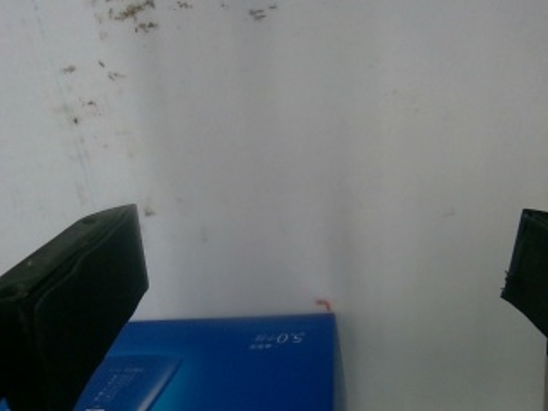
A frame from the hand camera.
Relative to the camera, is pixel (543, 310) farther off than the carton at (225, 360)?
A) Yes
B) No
B) No
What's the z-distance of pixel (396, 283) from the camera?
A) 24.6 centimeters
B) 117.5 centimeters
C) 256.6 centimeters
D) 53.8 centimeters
A) 24.6 centimeters
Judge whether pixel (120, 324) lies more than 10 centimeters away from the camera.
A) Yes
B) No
B) No
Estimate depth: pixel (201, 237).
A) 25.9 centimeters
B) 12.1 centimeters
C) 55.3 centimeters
A) 25.9 centimeters
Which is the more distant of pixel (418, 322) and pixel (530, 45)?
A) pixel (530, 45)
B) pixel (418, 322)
B) pixel (418, 322)
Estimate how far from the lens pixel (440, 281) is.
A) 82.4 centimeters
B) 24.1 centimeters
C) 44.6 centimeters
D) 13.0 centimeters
B) 24.1 centimeters
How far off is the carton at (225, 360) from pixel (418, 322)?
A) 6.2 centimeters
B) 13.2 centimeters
B) 13.2 centimeters
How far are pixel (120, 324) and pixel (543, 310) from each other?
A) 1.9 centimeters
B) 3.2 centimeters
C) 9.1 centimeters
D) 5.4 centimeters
C) 9.1 centimeters
